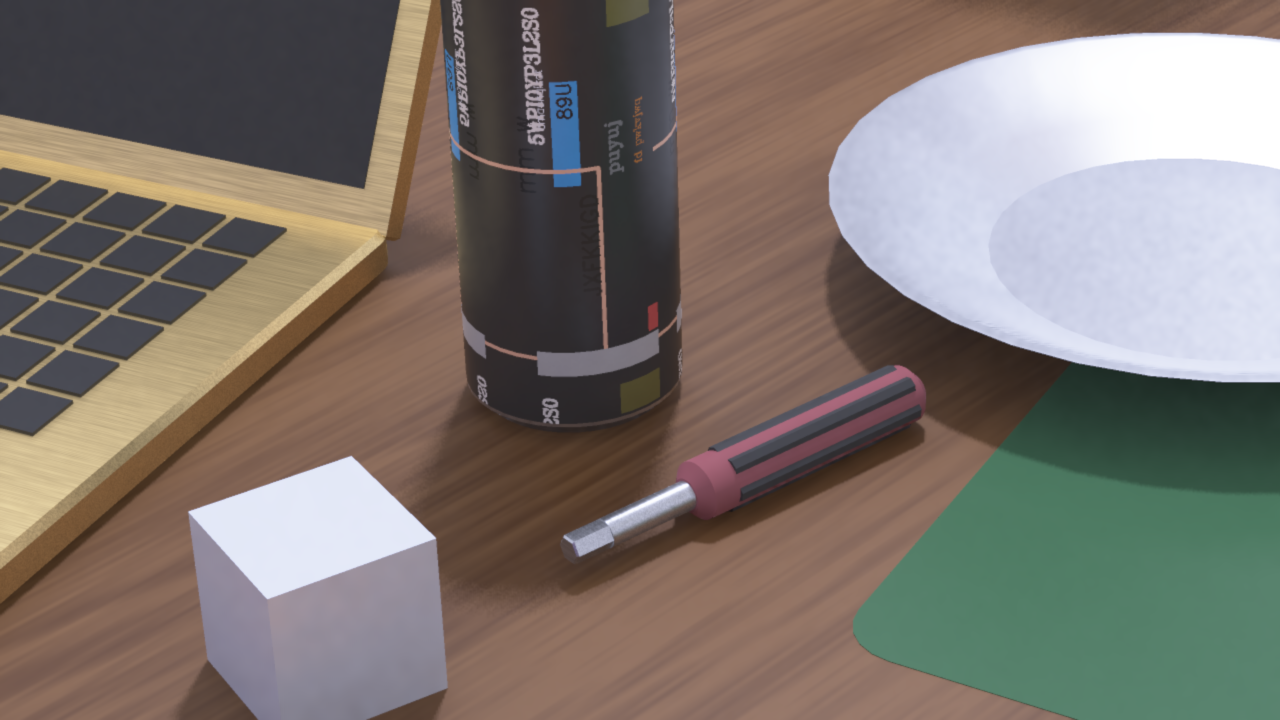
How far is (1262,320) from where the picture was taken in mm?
708

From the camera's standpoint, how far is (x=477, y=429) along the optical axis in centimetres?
68.3

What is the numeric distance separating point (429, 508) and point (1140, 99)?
10.33 inches

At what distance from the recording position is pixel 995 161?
778 millimetres

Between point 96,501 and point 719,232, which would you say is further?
point 719,232

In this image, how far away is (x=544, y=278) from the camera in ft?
2.148

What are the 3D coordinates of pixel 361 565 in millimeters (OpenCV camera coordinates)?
(-56, 41, 568)

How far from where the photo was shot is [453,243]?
2.510 feet

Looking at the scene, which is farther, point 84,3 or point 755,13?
point 755,13

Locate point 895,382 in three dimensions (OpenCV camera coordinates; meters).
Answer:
(0.060, 0.005, 0.668)

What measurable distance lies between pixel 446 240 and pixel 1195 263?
19.9 centimetres

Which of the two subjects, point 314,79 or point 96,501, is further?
point 314,79

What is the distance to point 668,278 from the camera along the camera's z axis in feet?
2.201

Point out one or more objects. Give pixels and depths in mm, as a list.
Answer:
- screwdriver [766, 457]: 645 mm

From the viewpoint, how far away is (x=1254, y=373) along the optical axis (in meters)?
0.658

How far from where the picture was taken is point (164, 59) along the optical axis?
77.4 centimetres

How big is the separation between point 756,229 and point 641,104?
0.434 ft
